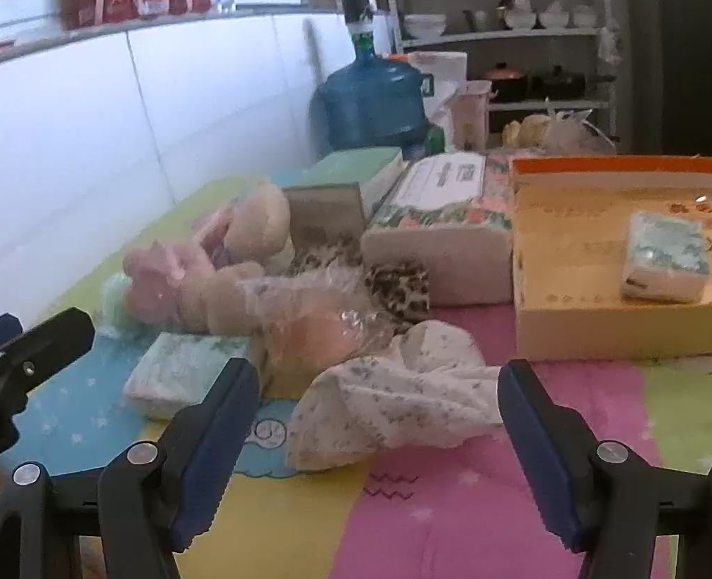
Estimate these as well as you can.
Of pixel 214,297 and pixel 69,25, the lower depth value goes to pixel 214,297.
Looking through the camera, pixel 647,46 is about 1.370 m away.
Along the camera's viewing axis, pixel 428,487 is 0.161 m out.
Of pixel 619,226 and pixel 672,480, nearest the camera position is pixel 672,480.
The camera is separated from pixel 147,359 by 0.227 m.
